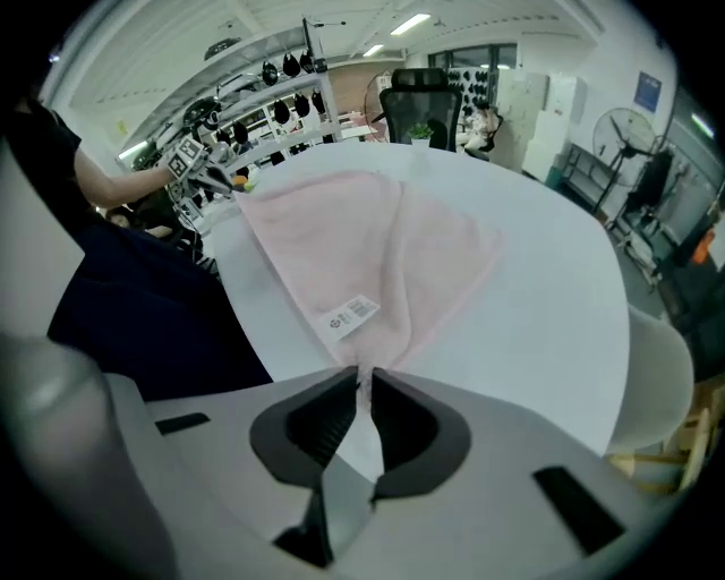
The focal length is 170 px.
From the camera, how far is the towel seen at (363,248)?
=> 9.2 inches.
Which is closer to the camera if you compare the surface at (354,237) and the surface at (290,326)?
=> The surface at (290,326).
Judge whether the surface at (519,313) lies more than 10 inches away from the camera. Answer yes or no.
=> No.
